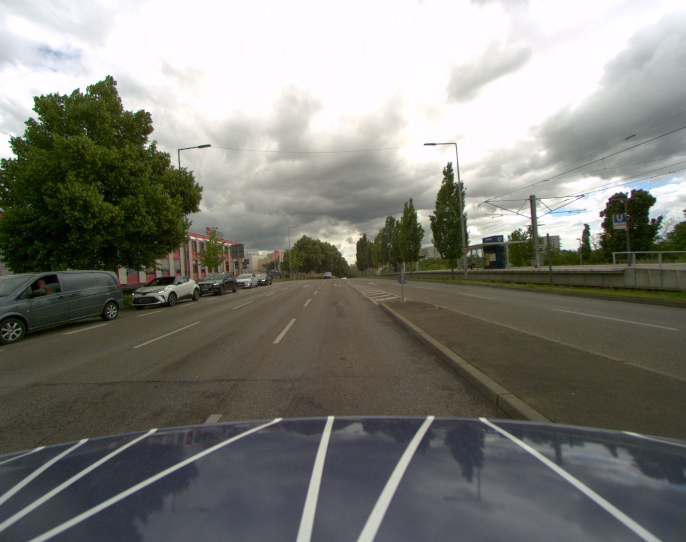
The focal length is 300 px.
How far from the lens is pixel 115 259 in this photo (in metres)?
16.3

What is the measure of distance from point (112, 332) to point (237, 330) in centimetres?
398

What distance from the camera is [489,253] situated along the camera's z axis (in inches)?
1304

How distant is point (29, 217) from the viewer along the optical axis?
484 inches

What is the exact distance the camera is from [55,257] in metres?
12.7

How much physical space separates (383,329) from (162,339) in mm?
5678

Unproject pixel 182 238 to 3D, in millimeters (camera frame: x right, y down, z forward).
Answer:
(-10910, -2239, 19577)

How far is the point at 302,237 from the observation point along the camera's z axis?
76.5 meters

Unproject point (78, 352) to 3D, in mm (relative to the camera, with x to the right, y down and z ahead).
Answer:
(-5892, 1818, 6346)

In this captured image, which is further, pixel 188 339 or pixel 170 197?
pixel 170 197

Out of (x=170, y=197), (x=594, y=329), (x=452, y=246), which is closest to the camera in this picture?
(x=594, y=329)

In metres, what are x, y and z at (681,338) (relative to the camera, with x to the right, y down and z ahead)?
(6.85, 1.37, 6.28)

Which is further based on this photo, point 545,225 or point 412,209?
point 412,209

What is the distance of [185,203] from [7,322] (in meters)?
11.8

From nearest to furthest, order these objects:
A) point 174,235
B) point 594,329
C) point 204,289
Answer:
point 594,329 → point 174,235 → point 204,289

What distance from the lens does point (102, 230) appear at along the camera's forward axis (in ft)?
43.7

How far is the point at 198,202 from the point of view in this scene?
59.5 ft

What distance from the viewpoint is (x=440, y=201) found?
2767 centimetres

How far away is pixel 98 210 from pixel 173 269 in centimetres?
2910

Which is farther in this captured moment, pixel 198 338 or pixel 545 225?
pixel 545 225

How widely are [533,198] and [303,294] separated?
71.7 ft

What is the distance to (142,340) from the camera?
7.44 m

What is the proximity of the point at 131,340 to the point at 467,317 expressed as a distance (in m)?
9.42
